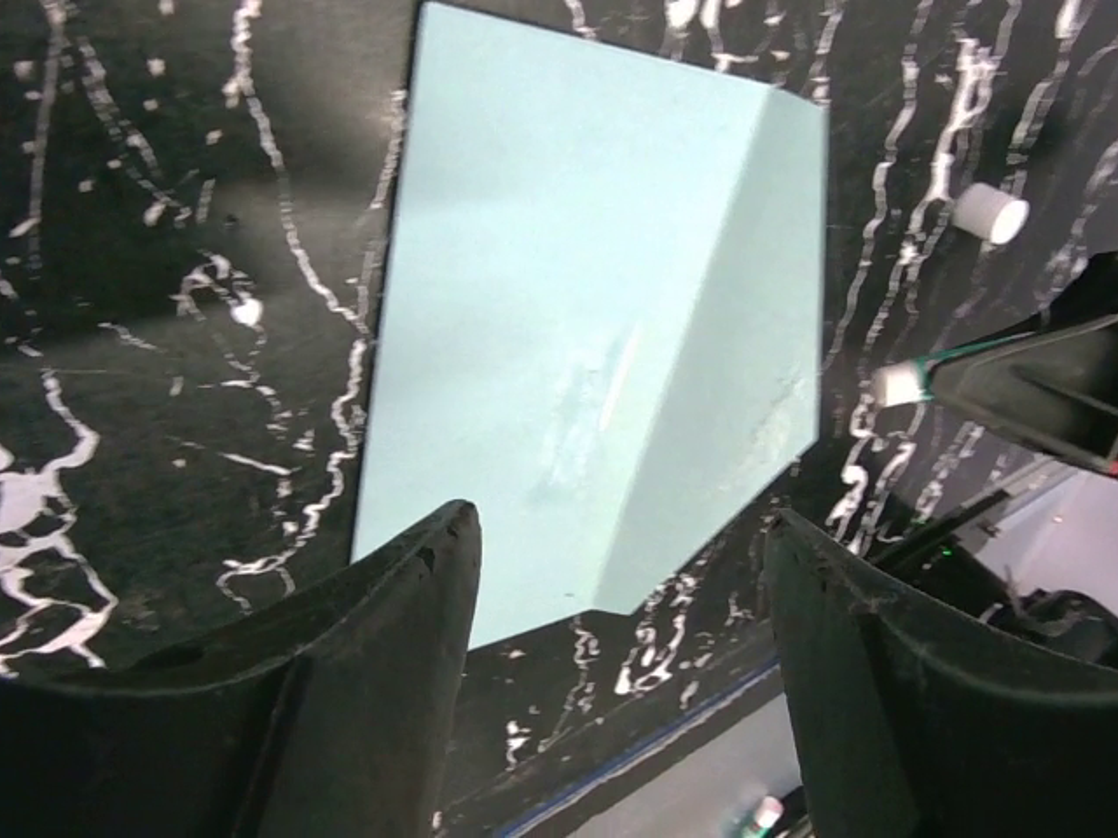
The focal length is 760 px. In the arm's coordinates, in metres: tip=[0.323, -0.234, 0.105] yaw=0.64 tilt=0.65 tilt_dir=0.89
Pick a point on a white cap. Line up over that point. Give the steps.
White cap: at (991, 213)
Where the gripper would land: (432, 320)
Error right in the image ≈ 0.241 m
Error up in the image ≈ -0.031 m (measured in the arm's xy plane; from this camera angle, the point appears above the landing spot)
Image right, in the arm's axes = (cos(yaw), sin(yaw)) = (cos(0.64), sin(0.64)) = (0.802, 0.597)
Image up, in the arm's axes = (-sin(yaw), cos(yaw)) = (-0.597, 0.802)
Move = error right × image right + error up × image up = 0.241 × (0.802, 0.597) + (-0.031) × (-0.597, 0.802) = (0.212, 0.119) m
Goal = tip + move = (0.323, -0.234) + (0.212, 0.119) = (0.535, -0.115) m
Length of the move = √(0.212² + 0.119²) = 0.243 m
Lined up before the move (within 0.02 m)? 0.243 ≥ 0.02, so no
